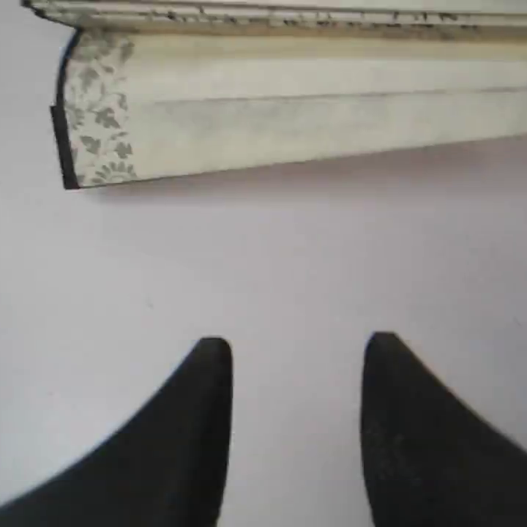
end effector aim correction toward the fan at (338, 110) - 2 cm to the right, 3 cm up
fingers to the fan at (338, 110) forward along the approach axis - 10 cm
